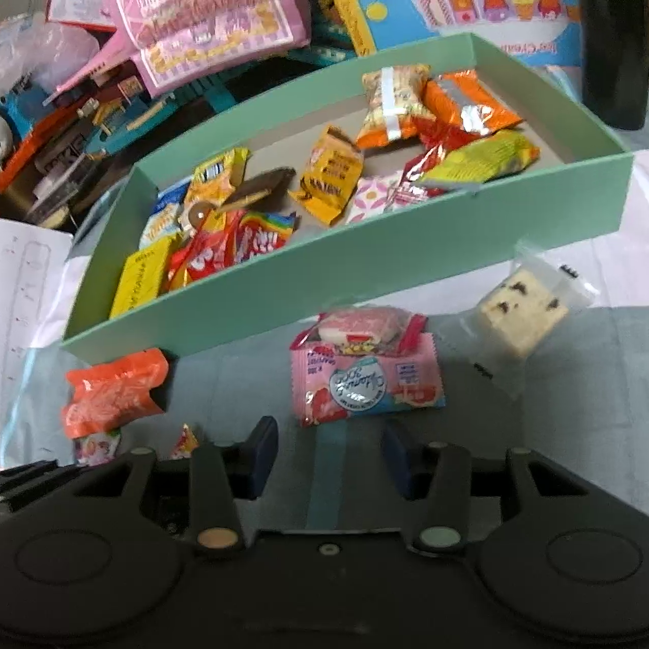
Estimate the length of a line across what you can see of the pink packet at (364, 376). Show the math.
Physical size ≈ 7.6 cm
Edges: (292, 387), (438, 366)
Size in the image = √((438 - 292)² + (387 - 366)²) = 148 px
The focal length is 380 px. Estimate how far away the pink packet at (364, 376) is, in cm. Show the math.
Depth = focal length · physical size / size in the image = 380 · 7.6 / 148 = 19.5 cm
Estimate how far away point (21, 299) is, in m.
0.411
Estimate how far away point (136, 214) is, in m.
0.345
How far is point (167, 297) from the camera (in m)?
0.197
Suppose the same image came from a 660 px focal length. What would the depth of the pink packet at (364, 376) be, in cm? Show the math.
Depth = focal length · physical size / size in the image = 660 · 7.6 / 148 = 33.9 cm
